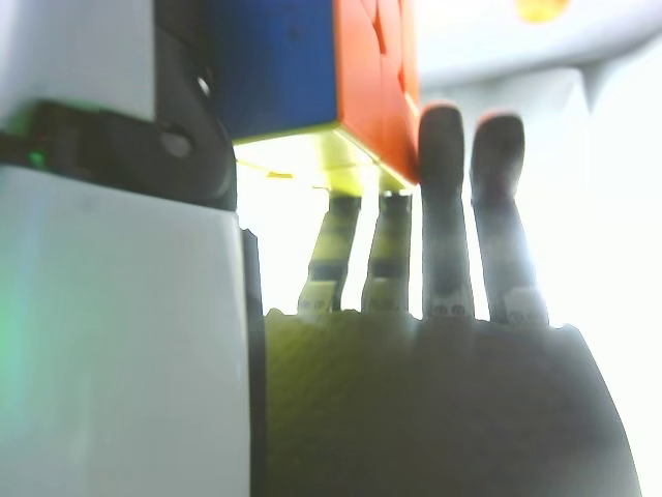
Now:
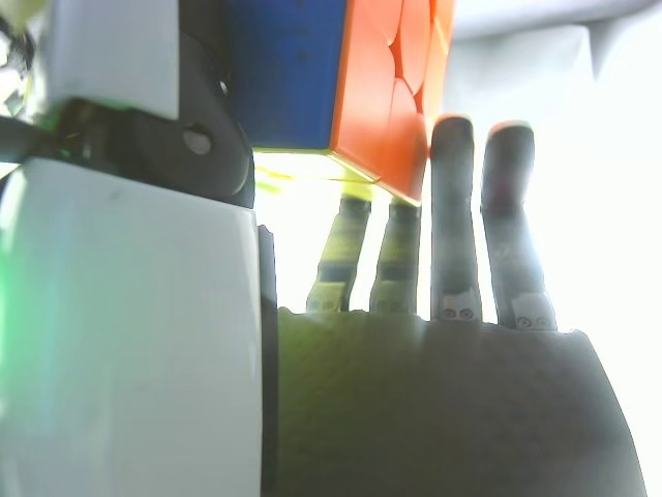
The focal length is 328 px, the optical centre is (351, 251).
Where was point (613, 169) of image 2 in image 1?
[614, 199]
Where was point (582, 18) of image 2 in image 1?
[574, 60]
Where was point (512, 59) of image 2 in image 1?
[510, 100]
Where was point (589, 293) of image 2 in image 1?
[598, 319]
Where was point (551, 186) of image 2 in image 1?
[555, 217]
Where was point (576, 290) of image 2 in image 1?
[585, 316]
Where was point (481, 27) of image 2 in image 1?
[480, 72]
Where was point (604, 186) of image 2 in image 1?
[606, 216]
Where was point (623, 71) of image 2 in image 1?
[616, 108]
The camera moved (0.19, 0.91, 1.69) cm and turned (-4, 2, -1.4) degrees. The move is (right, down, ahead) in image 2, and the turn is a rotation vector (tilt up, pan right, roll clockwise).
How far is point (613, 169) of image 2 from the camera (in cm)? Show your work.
In image 1: (614, 199)
Lens distortion: too large to triangulate
Depth ≈ 26.7 cm
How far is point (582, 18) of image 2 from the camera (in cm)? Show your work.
In image 1: (574, 60)
Lens distortion: too large to triangulate
Depth ≈ 26.7 cm
